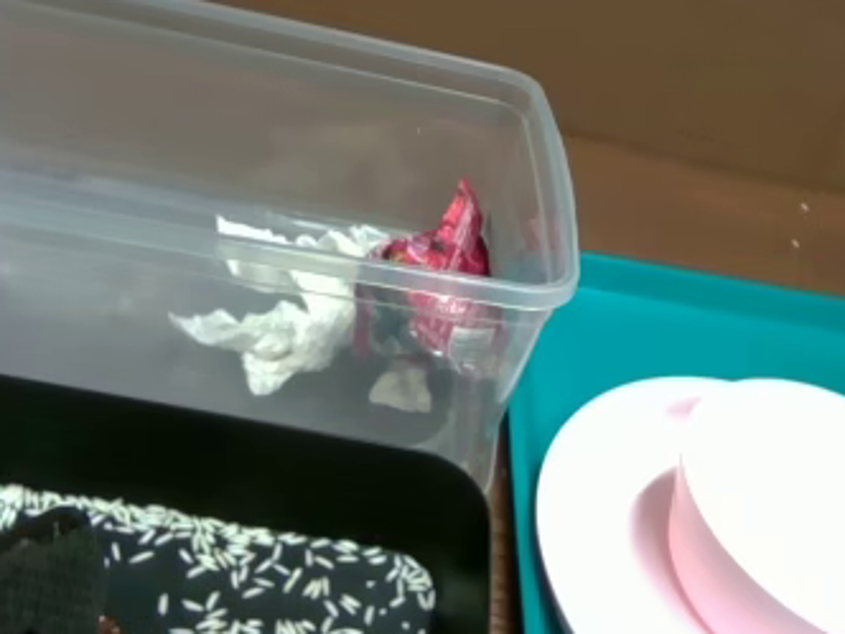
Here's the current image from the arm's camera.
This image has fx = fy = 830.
Q: Under 59 cm from my fingertips to the small white bowl at (808,479)? Format: JSON
A: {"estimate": true}
